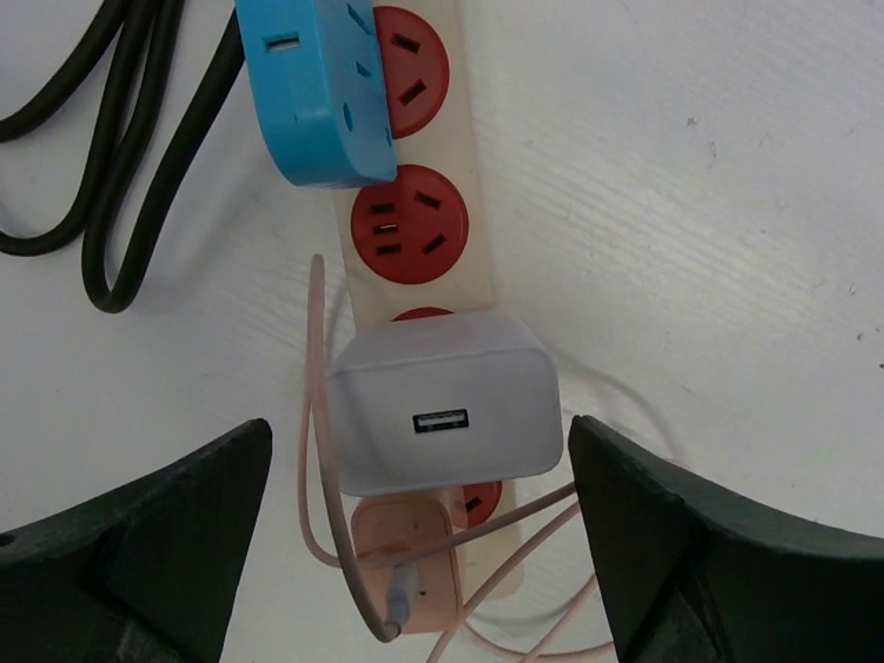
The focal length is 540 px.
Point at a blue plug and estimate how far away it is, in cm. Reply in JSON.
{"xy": [311, 49], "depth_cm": 10.3}
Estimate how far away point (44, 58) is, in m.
0.190
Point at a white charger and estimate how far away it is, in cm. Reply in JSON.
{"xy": [444, 401], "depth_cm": 11.8}
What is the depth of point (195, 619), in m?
0.102
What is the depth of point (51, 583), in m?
0.065
